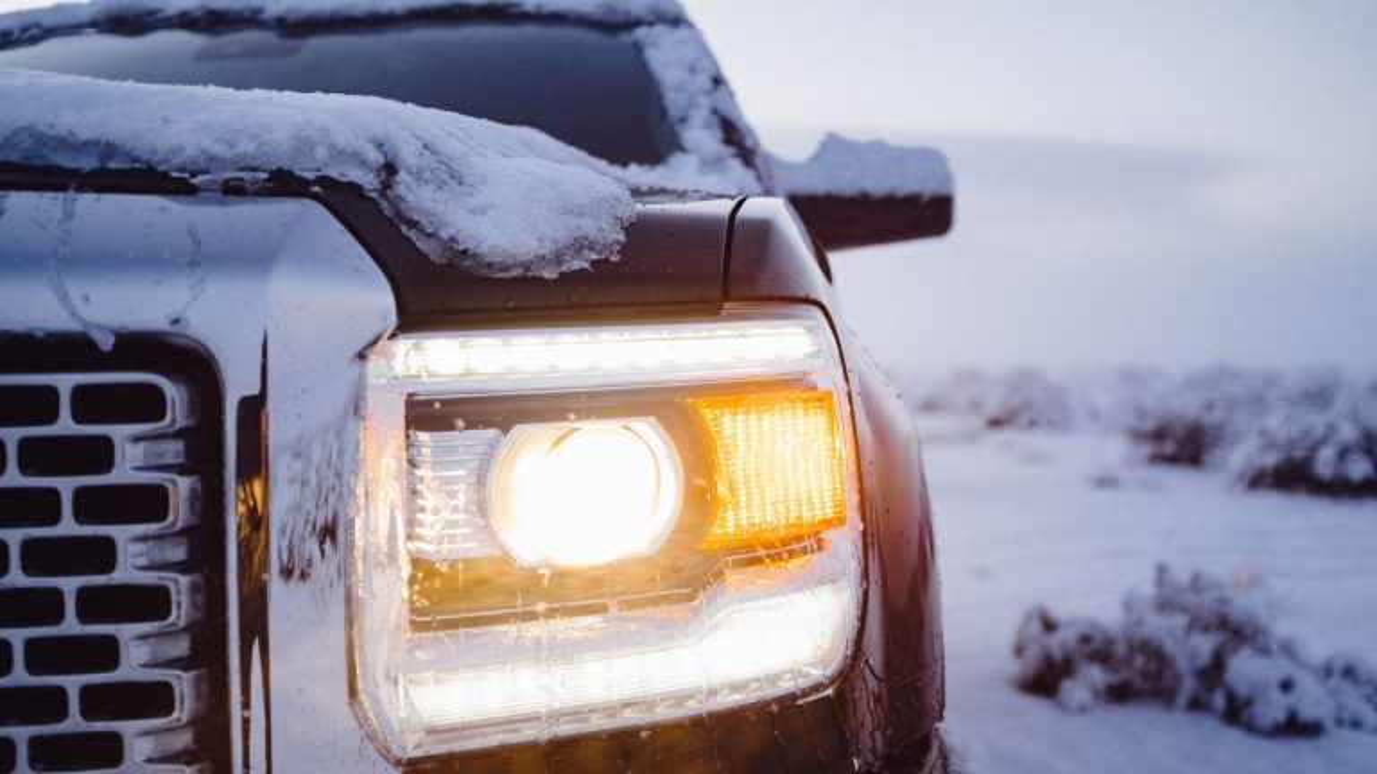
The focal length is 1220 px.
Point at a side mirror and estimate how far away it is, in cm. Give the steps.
Pixel: (868, 192)
Edge pixels: (775, 185), (951, 197)
Span in the image = √((951 − 775)² + (197 − 185)²) = 176 px
True span ≈ 27.6 cm
Depth = focal length × true span ÷ span in the image = 1220 × 27.6 ÷ 176 = 191.3 cm
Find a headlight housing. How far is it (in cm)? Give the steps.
Pixel: (601, 525)
Edge pixels: (354, 601), (852, 450)
Span in the image = √((852 − 354)² + (601 − 450)²) = 520 px
True span ≈ 35.1 cm
Depth = focal length × true span ÷ span in the image = 1220 × 35.1 ÷ 520 = 82.3 cm
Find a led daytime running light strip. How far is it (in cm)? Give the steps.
Pixel: (648, 670)
Edge pixels: (418, 710), (845, 631)
Span in the image = √((845 − 418)² + (710 − 631)²) = 434 px
True span ≈ 29.6 cm
Depth = focal length × true span ÷ span in the image = 1220 × 29.6 ÷ 434 = 83.2 cm
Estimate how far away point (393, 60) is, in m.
1.885
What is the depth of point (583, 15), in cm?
205.5
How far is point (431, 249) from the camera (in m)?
0.832
